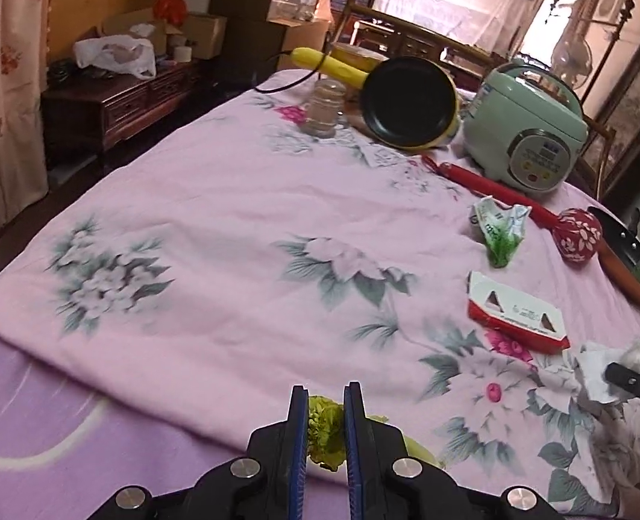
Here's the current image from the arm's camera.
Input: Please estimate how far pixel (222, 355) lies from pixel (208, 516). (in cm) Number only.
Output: 16
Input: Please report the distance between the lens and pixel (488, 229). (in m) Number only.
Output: 0.39
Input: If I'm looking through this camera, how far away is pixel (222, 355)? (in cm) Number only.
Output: 21
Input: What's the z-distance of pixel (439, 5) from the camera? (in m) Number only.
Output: 3.80
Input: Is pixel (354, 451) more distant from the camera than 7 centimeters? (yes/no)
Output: yes
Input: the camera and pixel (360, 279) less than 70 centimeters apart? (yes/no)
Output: yes
